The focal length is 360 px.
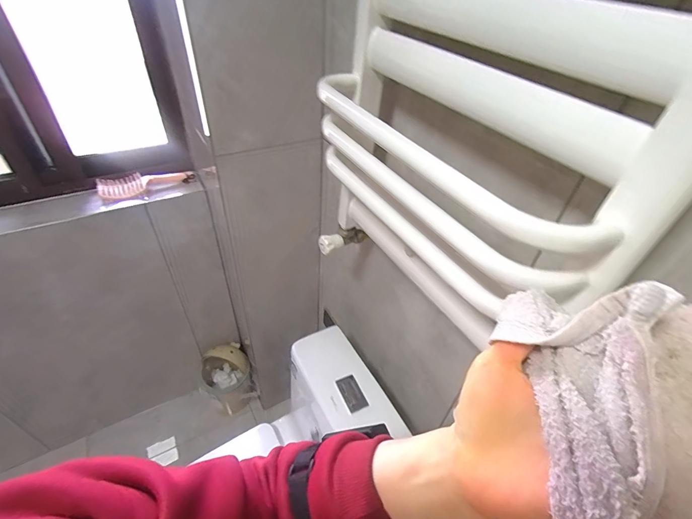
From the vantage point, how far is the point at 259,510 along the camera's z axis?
290 millimetres

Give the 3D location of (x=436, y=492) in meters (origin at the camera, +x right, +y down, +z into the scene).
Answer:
(0.059, 0.152, 0.234)

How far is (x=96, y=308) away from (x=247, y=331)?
20.20 inches

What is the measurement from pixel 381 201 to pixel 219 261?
0.744 meters

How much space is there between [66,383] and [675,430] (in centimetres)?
144.2

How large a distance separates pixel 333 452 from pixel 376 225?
41.5cm

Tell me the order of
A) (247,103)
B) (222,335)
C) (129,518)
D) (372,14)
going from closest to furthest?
(129,518)
(372,14)
(247,103)
(222,335)

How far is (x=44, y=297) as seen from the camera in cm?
94.7

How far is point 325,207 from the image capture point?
0.972 m

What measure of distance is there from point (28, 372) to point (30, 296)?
0.935 ft

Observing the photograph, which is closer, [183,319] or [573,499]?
[573,499]

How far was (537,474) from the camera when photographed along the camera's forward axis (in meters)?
0.188

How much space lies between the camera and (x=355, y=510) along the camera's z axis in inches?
10.39

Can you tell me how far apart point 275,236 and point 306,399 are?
451mm

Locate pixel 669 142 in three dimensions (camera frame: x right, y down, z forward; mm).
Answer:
(217, -78, 240)

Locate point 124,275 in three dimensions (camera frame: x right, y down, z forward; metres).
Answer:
(-0.630, 0.045, 1.018)

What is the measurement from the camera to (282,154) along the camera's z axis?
80.3cm

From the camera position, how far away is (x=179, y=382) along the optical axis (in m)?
1.397

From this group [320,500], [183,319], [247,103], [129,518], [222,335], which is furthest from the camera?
[222,335]

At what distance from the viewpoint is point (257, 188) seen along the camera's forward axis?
85.6cm

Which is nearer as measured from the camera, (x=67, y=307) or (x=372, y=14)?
(x=372, y=14)

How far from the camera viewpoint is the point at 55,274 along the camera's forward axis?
923mm

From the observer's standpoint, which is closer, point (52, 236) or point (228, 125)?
point (228, 125)
